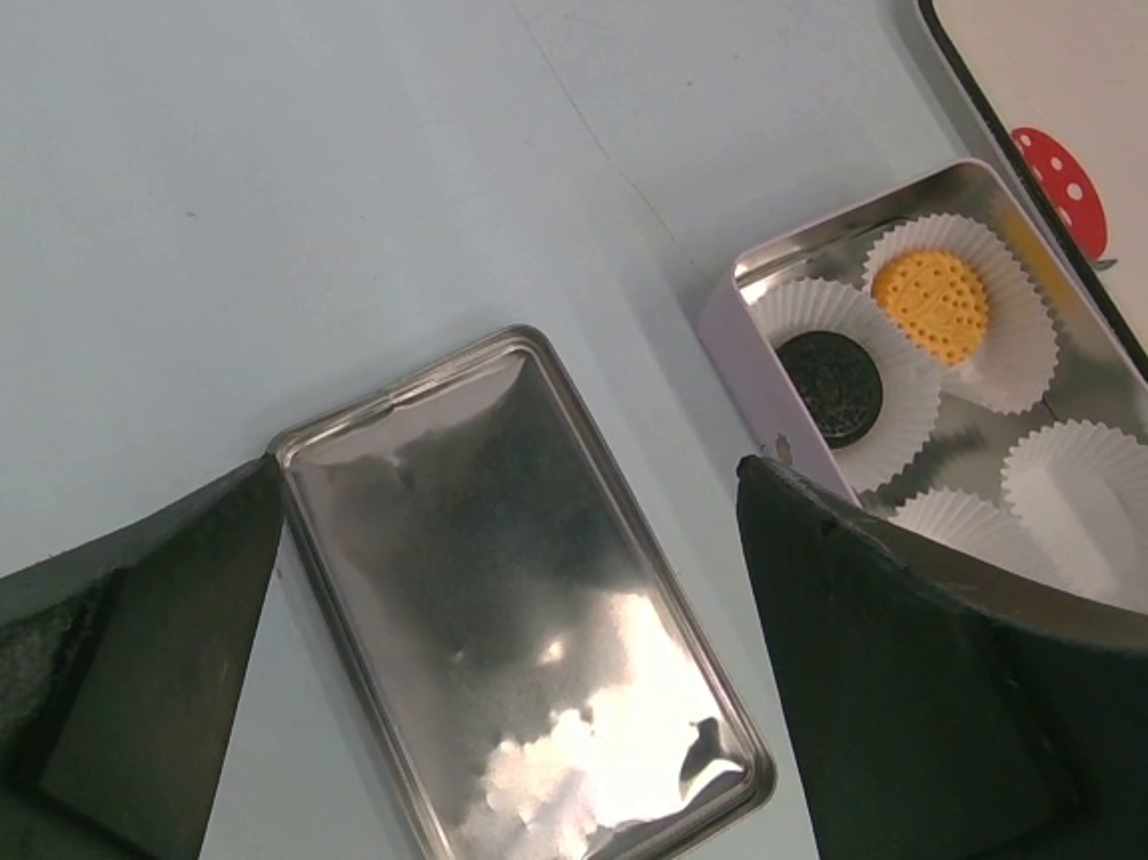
[request] Of the two sideways gaps around the orange swirl cookie seen at 933,296, is the gap to the left border the larger one?
[reply] yes
[request] Would turning the camera right reduce the error in centring the black cookie seen at 835,376?
[reply] yes
